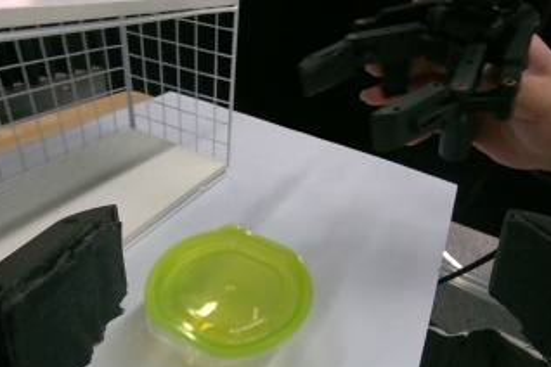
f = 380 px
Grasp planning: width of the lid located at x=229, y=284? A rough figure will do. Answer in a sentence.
The breadth of the lid located at x=229, y=284 is about 0.10 m.

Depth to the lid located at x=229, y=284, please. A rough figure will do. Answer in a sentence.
The camera's distance to the lid located at x=229, y=284 comes out to 0.25 m.

